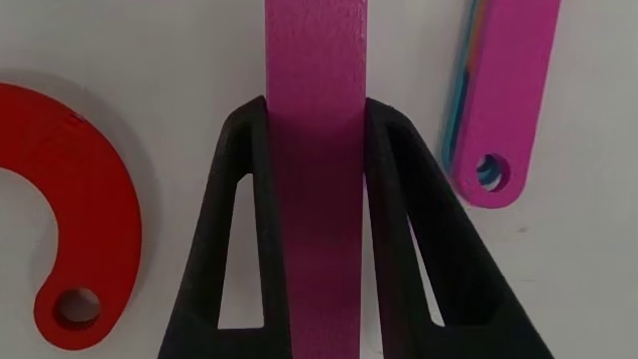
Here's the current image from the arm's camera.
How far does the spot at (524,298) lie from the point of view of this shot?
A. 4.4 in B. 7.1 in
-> B. 7.1 in
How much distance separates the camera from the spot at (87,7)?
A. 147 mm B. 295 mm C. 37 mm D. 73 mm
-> A. 147 mm
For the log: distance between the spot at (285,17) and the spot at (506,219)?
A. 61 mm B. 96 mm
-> B. 96 mm
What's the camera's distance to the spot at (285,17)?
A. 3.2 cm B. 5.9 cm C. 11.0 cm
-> C. 11.0 cm
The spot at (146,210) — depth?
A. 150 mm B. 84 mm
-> A. 150 mm
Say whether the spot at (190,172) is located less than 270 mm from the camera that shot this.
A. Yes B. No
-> A. Yes
